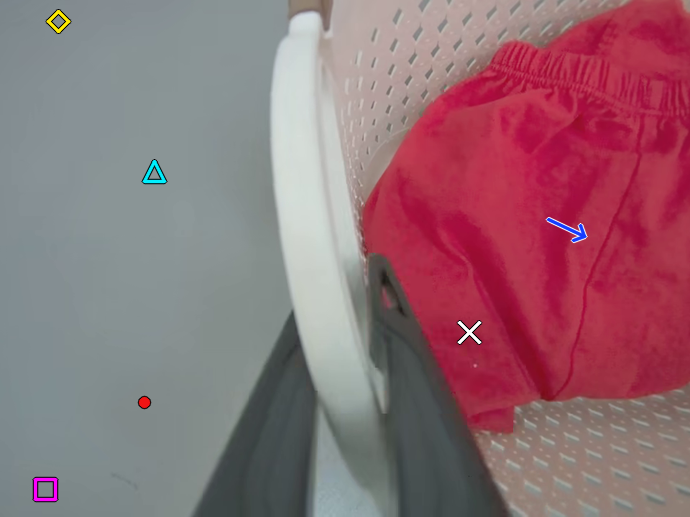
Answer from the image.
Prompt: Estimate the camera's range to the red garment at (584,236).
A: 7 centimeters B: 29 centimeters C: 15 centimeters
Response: C

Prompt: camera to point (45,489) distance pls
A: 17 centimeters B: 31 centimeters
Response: B

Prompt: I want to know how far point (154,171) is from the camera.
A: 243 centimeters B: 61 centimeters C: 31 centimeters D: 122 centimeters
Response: C

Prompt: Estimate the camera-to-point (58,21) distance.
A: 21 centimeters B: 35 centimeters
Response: B

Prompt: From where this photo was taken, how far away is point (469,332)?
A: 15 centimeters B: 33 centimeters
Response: A

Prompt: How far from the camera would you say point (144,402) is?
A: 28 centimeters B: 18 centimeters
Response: A

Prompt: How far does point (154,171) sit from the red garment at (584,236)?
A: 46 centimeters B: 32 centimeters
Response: B

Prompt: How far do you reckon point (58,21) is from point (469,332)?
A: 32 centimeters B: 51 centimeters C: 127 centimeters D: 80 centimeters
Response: B

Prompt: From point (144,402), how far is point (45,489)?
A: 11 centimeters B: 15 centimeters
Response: B

